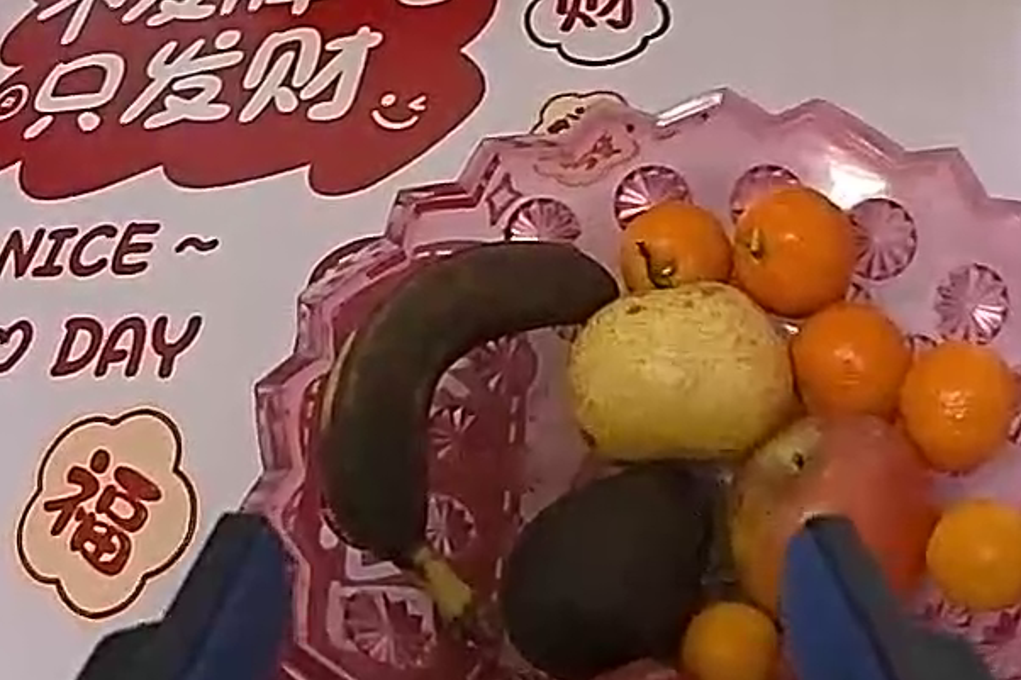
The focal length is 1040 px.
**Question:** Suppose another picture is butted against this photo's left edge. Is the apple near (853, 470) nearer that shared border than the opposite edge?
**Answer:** no

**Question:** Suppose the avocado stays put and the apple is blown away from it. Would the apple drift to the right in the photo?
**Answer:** yes

